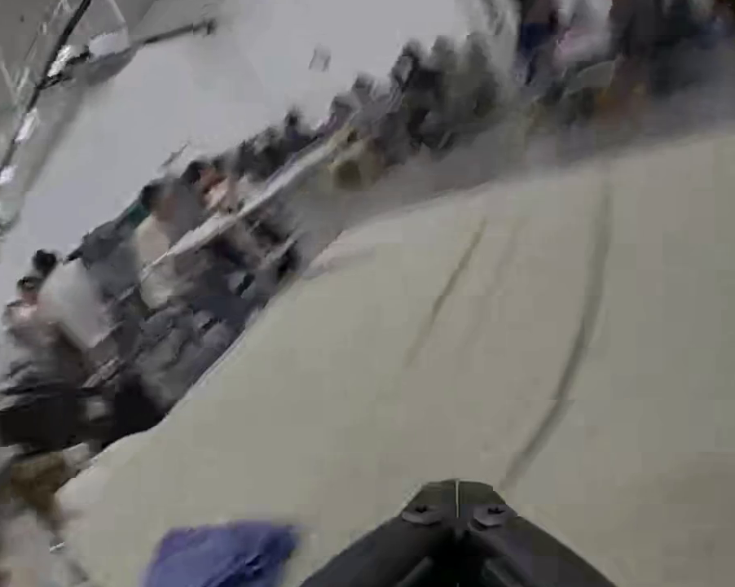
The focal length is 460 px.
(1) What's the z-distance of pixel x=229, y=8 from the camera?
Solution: It's roughly 7.93 m from the lens.
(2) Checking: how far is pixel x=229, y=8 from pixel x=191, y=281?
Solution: They're about 7.74 m apart.
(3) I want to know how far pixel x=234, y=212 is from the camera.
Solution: Around 2.10 m.
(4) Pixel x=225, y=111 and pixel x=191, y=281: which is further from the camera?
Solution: The more distant is pixel x=225, y=111.
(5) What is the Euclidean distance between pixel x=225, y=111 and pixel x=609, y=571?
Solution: That's roughly 10.48 m.
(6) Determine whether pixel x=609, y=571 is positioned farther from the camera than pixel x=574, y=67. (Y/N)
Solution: N.
